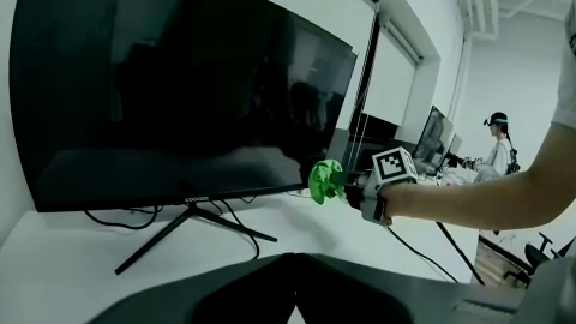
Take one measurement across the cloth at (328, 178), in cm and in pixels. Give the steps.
Real size ≈ 10.4 cm
Opposite edges: (328, 159), (328, 198)
Size in pixels = 198 - 159 = 39 px
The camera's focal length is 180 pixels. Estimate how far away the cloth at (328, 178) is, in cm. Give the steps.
Distance = focal length * real size / size in pixels = 180 * 10.4 / 39 = 48.0 cm
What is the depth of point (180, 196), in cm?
29.6
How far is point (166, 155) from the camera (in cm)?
25.2
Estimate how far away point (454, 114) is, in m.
1.87
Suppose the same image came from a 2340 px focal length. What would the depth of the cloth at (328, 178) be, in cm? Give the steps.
Distance = focal length * real size / size in pixels = 2340 * 10.4 / 39 = 624.0 cm
